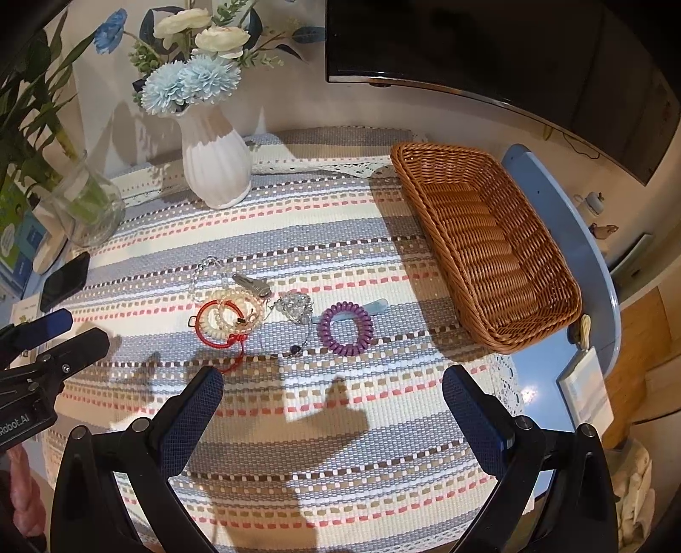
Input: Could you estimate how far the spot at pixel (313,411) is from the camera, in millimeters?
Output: The depth is 234 mm.
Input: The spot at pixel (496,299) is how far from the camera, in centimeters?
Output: Maybe 27.3 cm.
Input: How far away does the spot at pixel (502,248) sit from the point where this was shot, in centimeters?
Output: Somewhere near 30.6 cm.
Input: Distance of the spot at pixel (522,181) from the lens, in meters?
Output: Maybe 0.366 m.
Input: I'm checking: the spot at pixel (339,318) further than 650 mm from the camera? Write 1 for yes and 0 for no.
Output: 0
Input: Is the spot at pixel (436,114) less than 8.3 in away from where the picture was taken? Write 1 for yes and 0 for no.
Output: 0
